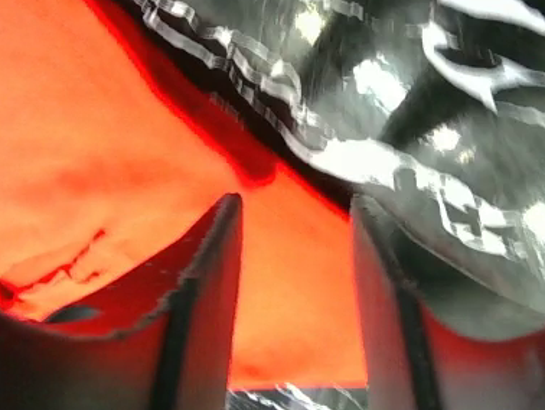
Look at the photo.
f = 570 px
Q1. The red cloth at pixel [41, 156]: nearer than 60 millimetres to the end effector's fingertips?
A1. no

